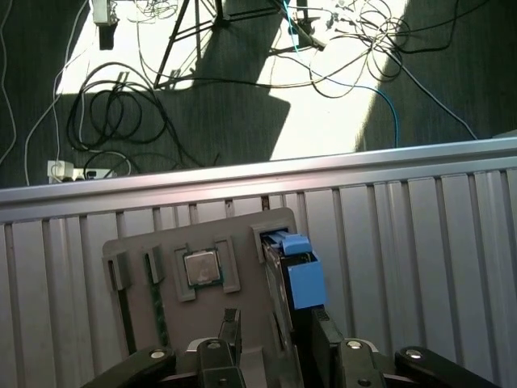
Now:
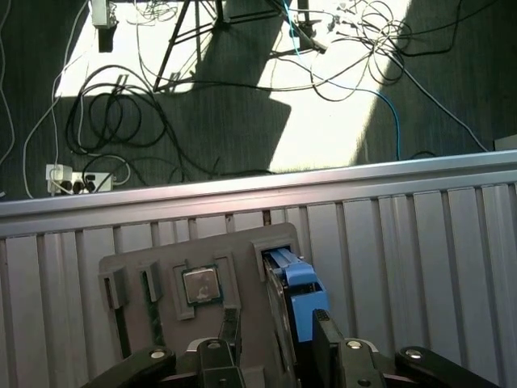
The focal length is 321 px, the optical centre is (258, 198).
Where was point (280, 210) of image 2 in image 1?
[278, 196]
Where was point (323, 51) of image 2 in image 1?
[322, 48]
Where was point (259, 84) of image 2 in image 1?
[259, 81]
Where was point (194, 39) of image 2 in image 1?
[194, 36]
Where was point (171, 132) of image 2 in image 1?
[171, 129]
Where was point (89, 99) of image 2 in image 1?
[90, 96]
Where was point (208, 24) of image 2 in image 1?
[208, 22]
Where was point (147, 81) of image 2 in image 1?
[147, 78]
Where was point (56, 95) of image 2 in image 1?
[58, 92]
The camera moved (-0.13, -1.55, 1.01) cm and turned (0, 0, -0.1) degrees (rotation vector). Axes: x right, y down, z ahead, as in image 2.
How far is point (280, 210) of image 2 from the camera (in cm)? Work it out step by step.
Same point in image 1: (278, 196)
Lens distortion: small
Without the rotation = (278, 196) rotated by (0, 0, 0.1) degrees = (278, 196)
Disparity in y = 196 - 210 = -14 px
Pixels from centre = 196 - 198 = -2 px
Depth = (focal length × move down - pixels from centre × move ahead) / disparity = (321 × (-1.55) - (-2) × 1.01) / (-14) = (-497.55 - (-2.02)) / (-14) = -495.53 / (-14) = 35.4 cm
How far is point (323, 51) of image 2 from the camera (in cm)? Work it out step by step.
Same point in image 1: (322, 48)
Lens distortion: small
Without the rotation = (322, 48) rotated by (0, 0, 0.1) degrees = (322, 48)
Disparity in y = 48 - 51 = -3 px, too small to triangulate
Depth ≈ 120.8 cm
